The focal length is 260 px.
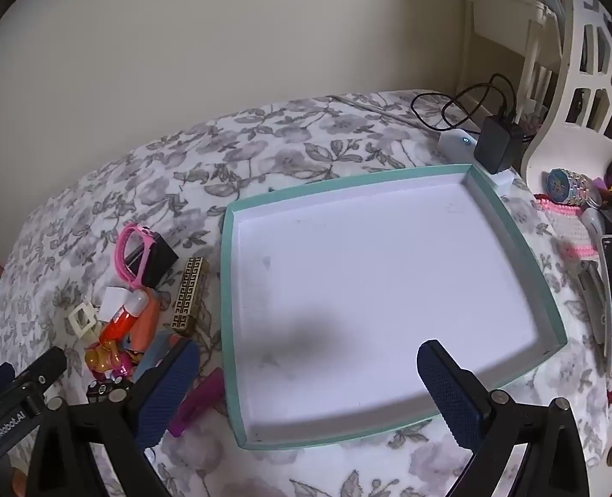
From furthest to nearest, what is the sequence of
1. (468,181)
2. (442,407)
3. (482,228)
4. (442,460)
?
(468,181), (482,228), (442,460), (442,407)

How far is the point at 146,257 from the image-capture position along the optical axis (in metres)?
0.23

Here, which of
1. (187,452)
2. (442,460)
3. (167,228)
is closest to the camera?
(442,460)

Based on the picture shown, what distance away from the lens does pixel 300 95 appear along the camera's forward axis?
18.73 inches

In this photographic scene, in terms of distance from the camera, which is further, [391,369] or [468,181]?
[468,181]

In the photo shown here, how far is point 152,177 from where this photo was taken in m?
0.39

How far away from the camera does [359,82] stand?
465 millimetres

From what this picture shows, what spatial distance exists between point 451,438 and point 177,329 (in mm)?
259

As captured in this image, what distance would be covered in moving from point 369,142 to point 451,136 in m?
0.12

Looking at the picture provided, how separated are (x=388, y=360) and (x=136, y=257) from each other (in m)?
0.27

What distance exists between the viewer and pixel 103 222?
35.1 centimetres

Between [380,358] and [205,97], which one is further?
[205,97]

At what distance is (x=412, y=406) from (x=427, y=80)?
2.027 ft

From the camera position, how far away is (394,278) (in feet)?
0.75

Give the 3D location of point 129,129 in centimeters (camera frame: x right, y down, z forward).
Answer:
(-40.1, -27.9, 45.4)

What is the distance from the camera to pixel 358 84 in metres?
0.47

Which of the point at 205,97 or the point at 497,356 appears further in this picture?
the point at 205,97

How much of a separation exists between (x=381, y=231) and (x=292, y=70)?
394 mm

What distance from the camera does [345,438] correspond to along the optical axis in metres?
0.14

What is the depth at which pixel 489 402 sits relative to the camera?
5.6cm

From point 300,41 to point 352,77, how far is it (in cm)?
13.5

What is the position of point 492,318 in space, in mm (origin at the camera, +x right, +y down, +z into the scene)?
(173, 62, 191)

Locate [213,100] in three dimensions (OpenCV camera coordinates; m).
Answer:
(-0.189, -0.308, 0.454)
